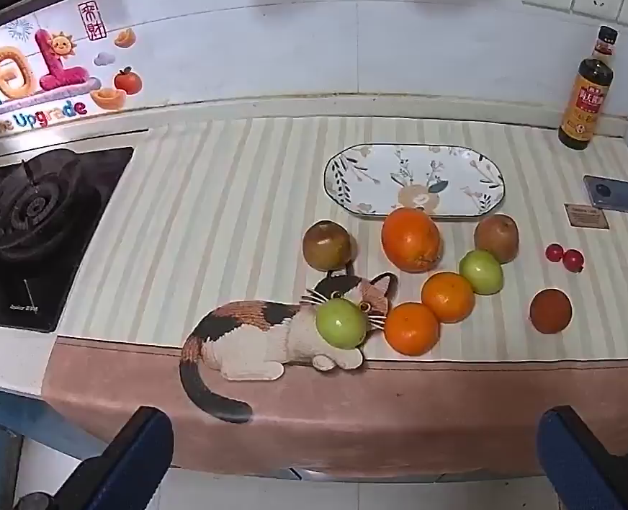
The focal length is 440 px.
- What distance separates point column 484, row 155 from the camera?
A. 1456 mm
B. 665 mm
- B.
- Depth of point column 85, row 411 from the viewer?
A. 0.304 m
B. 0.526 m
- B.
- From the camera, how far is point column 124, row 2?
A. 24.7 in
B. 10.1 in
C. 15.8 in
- A.
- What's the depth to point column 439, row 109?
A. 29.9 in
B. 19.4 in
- A.
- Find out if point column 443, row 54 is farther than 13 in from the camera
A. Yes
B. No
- A.
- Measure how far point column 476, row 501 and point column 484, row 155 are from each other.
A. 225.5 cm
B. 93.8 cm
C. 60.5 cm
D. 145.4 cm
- B.
